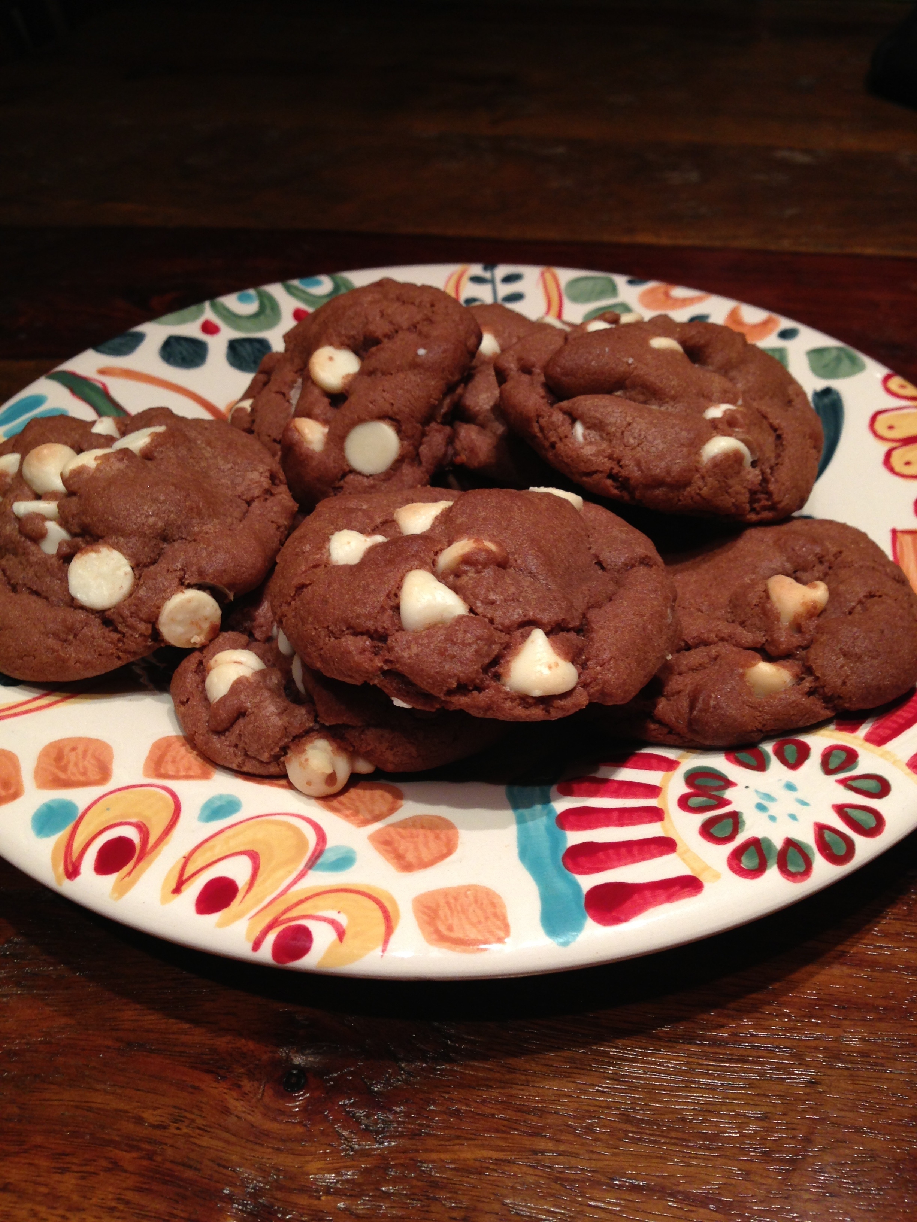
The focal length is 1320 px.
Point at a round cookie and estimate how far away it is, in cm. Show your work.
Position in the image: (478, 601)
Edge pixels: (273, 579), (672, 620)
Span in pixels = √((672 - 273)² + (620 - 579)²) = 401 px
Actual span ≈ 7.4 cm
Distance from the camera = focal length × actual span / span in pixels = 1320 × 7.4 / 401 = 24.4 cm
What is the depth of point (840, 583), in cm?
27.0
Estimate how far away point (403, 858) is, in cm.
23.1
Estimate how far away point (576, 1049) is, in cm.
23.4
